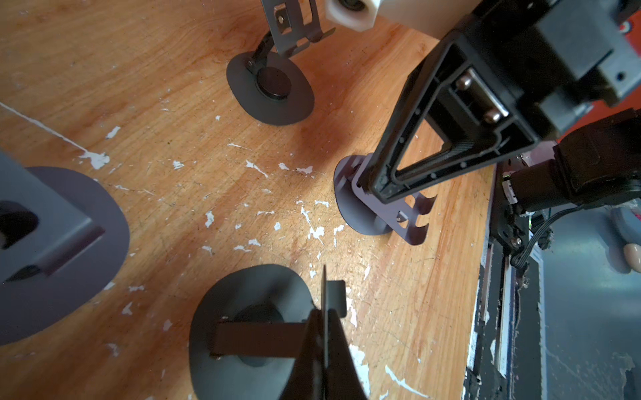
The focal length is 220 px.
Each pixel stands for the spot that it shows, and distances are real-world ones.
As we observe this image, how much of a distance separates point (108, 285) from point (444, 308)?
0.277 m

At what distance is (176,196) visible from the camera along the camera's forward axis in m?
0.158

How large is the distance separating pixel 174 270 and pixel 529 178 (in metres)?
0.442

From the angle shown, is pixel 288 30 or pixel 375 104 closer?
pixel 288 30

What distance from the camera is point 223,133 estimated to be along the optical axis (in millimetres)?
188

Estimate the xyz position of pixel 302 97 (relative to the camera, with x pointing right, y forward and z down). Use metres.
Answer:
(-0.023, 0.236, -0.095)

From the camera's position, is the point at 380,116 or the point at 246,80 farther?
the point at 380,116

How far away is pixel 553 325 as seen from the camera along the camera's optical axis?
0.307 metres

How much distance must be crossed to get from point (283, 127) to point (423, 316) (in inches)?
8.63

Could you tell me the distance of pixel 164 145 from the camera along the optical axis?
0.165 meters

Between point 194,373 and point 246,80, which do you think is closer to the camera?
point 194,373

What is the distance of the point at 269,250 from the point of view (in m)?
0.175

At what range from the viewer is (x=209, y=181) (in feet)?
0.562

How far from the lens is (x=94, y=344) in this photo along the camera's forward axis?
120mm

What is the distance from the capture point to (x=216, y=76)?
0.659 ft

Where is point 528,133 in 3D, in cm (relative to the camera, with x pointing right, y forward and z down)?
(11.1, 12.1, -3.0)

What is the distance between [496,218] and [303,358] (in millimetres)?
357
